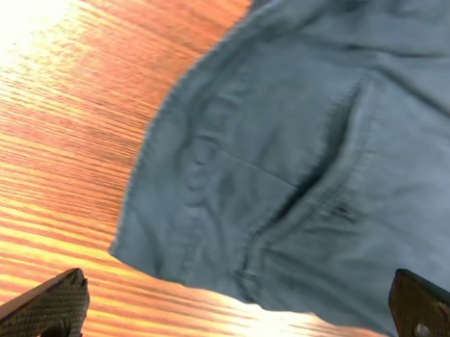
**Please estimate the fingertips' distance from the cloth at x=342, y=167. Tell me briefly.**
From the end effector fingertips to the cloth at x=342, y=167 it is 4.9 in.

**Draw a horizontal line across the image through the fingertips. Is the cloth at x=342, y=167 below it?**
No.

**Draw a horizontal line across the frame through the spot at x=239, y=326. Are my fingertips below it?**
No.

